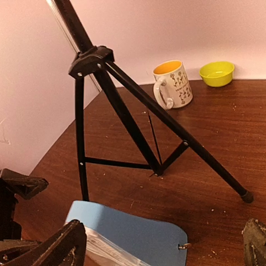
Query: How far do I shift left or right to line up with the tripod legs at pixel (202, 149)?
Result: From here, 0.054 metres to the right.
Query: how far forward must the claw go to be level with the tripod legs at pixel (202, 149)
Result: 0.155 metres ahead.
